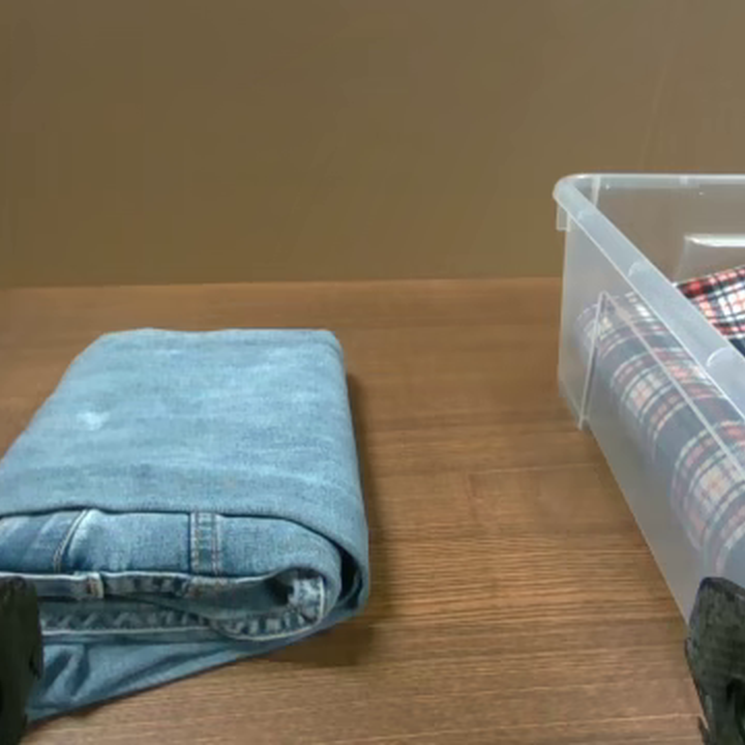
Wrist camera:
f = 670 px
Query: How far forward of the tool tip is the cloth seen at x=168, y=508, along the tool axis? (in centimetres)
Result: 15.6
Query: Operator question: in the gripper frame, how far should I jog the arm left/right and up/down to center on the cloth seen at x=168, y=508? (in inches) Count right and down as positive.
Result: (-3.3, 4.0)
